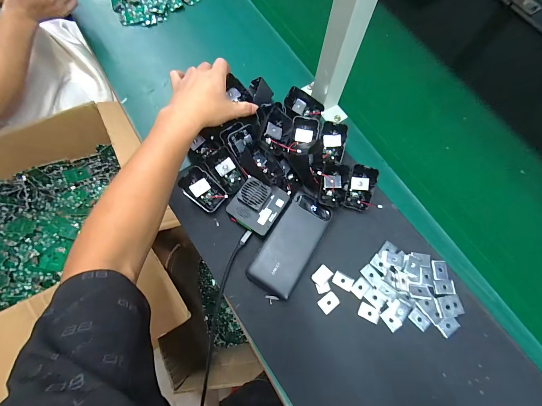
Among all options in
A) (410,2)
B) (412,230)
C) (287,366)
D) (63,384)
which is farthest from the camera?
(410,2)

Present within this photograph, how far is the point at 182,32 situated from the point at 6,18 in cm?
30.7

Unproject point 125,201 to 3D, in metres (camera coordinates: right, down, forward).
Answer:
(-0.160, -0.001, 0.294)

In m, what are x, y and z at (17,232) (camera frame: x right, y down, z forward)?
(-0.606, 0.071, 0.639)

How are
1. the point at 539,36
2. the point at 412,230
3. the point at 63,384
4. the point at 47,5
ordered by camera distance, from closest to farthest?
the point at 63,384, the point at 412,230, the point at 47,5, the point at 539,36

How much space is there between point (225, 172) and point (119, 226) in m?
0.188

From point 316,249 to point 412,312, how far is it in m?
0.161

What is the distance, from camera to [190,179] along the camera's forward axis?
415 mm

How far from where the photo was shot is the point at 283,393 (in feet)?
1.159

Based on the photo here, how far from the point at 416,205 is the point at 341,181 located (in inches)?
5.42

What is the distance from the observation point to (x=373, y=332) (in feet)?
1.247

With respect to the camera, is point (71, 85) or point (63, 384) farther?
point (71, 85)

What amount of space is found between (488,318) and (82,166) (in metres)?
0.928

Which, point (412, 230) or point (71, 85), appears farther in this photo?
point (71, 85)

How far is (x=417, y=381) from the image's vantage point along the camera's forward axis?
0.363 m

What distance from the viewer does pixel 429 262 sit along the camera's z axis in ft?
1.331

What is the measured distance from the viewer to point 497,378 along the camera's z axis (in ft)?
1.185

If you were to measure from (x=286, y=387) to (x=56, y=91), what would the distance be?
84.0cm

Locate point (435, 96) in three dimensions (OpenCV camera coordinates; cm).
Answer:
(34.4, -22.4, 56.0)

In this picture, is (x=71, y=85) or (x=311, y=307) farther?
(x=71, y=85)

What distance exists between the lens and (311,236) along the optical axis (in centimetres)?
40.2

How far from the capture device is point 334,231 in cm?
41.7

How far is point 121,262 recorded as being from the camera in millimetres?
285
